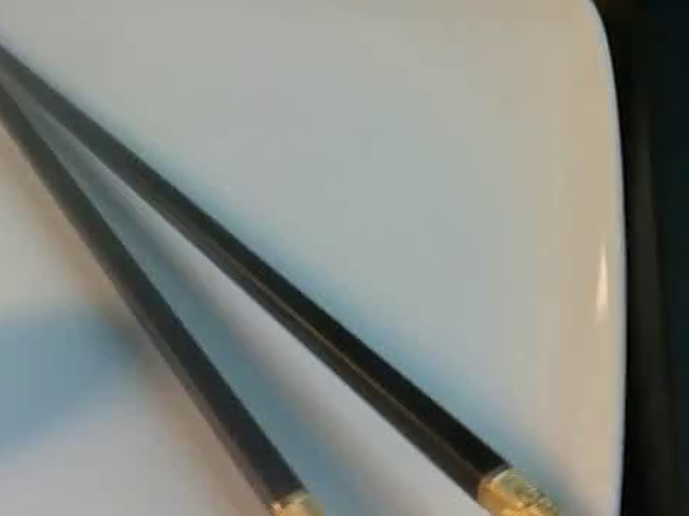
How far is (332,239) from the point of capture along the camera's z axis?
0.300 m

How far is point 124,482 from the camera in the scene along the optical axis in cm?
25.6

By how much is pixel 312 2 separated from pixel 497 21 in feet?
0.165

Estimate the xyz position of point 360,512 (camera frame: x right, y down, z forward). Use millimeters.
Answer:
(3, 46, 246)

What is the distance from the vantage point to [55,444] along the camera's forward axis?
26.4 cm

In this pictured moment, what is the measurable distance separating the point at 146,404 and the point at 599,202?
0.349ft

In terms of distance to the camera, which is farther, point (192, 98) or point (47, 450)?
point (192, 98)

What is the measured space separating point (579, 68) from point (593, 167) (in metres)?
0.034

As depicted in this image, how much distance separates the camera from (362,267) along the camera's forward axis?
0.294m

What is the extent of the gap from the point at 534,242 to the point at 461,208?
2.1 cm

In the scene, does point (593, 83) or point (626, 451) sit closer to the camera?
point (626, 451)

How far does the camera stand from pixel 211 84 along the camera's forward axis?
0.337 metres

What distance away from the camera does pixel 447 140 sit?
1.050ft

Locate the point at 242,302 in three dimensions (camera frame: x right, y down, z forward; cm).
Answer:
(-2.2, 1.0, 28.6)

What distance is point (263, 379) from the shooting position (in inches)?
10.72

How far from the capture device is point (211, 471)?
10.15 inches

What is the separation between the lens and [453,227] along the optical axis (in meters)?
0.300

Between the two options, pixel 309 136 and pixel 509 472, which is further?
pixel 309 136

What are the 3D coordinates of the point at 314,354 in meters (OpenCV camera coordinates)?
(-0.006, 0.020, 0.273)

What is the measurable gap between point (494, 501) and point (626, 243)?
7.7 cm

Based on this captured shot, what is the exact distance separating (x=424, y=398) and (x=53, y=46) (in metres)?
0.153
